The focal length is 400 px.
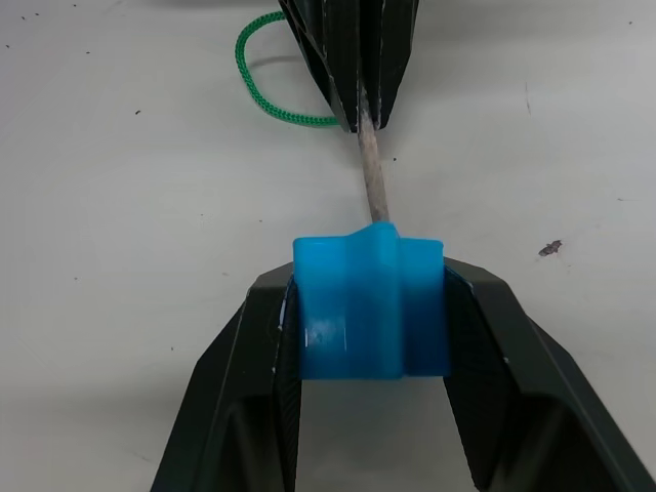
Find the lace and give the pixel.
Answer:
[261,101]

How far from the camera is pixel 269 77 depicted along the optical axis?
12.2 centimetres

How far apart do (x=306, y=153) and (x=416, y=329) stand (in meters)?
0.060

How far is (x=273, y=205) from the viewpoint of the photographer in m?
0.109

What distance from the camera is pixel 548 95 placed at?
12.1 cm

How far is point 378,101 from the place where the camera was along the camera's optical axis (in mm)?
97

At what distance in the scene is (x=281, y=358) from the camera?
0.063 meters

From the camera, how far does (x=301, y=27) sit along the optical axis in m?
0.093

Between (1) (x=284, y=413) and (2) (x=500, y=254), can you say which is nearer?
(1) (x=284, y=413)

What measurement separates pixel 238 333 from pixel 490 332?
4.1 centimetres

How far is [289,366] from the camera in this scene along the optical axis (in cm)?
6.9

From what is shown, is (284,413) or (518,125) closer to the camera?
(284,413)

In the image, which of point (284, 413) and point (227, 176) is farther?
point (227, 176)

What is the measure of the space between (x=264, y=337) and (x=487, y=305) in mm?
38

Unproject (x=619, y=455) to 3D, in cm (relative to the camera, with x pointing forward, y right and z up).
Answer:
(5.3, 3.9, -2.8)

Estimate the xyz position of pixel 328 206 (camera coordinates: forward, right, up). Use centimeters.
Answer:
(10.9, 0.0, 1.0)

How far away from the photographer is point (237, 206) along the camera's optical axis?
10.9 centimetres

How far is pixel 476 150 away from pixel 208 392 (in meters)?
0.094
